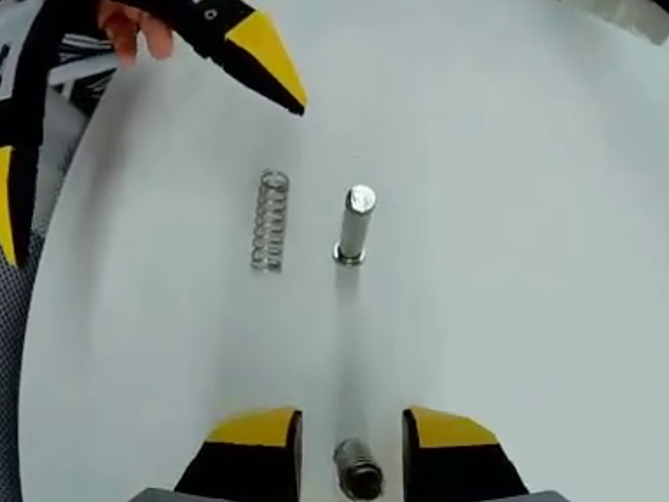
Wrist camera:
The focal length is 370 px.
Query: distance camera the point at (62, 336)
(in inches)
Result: 6.6 in
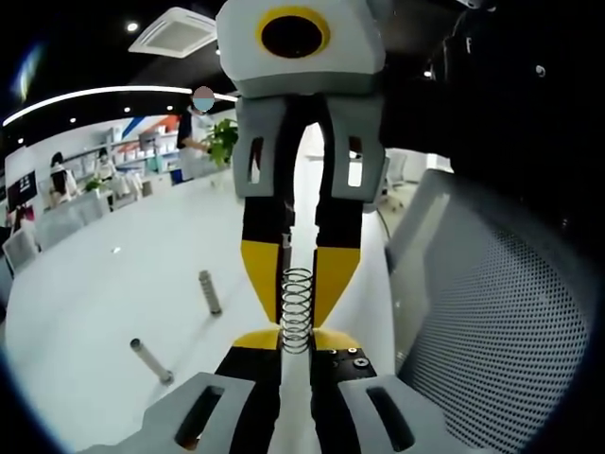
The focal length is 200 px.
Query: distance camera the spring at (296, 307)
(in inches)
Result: 4.0 in
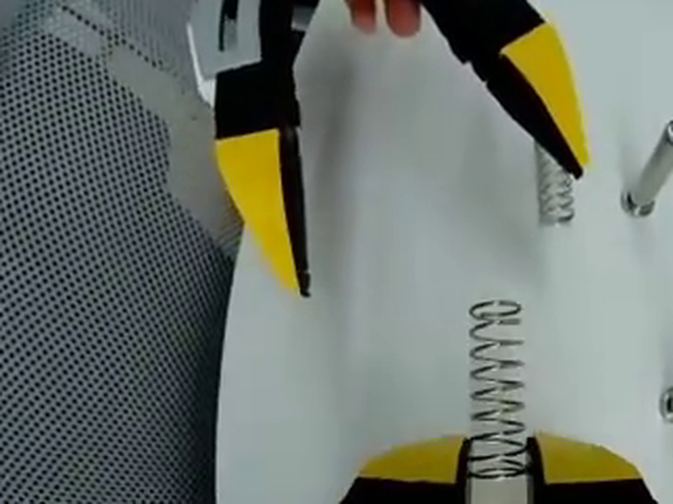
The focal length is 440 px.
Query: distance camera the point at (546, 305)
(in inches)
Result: 6.6 in
